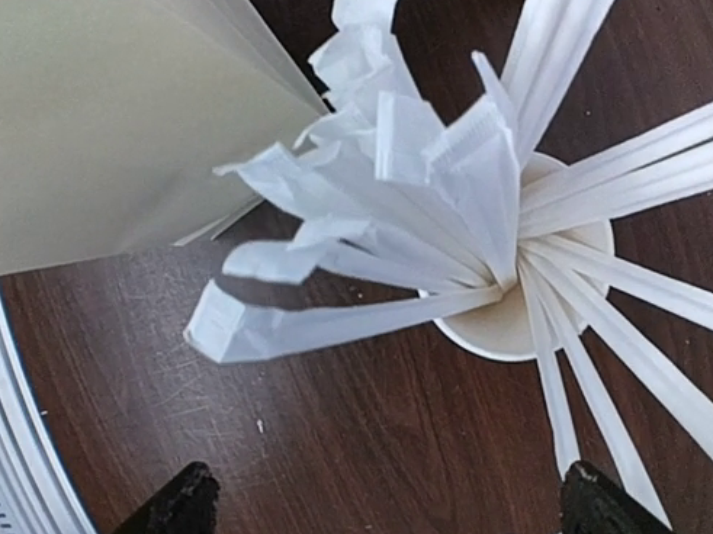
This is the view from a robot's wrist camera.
Checking the spot at (684, 232) against the spot at (523, 324), the farther from the camera turns out to be the spot at (684, 232).
In this image, the depth of the spot at (439, 463) is roughly 0.314 m.
The vector from the spot at (256, 427) to the spot at (684, 232) has a length of 0.328 m.
The spot at (497, 434) lies at roughly 0.311 m from the camera.
